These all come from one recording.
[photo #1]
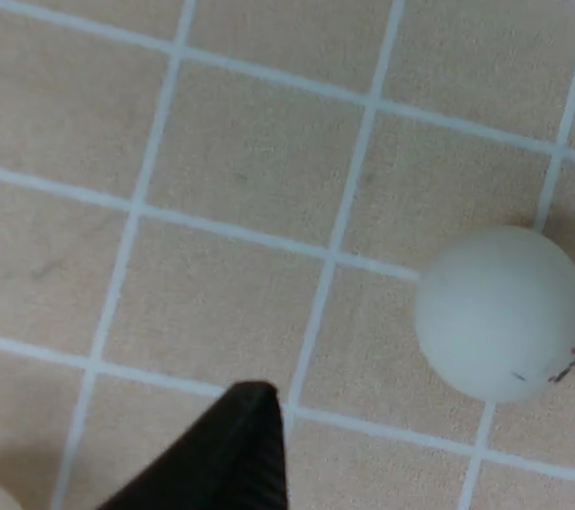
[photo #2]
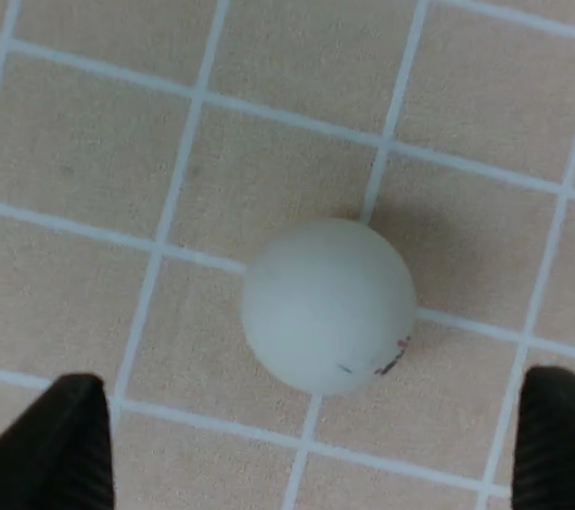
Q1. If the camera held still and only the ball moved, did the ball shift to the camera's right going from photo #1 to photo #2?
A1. no

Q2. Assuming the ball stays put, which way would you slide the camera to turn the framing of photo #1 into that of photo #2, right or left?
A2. right

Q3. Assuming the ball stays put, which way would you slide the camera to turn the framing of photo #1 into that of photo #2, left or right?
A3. right

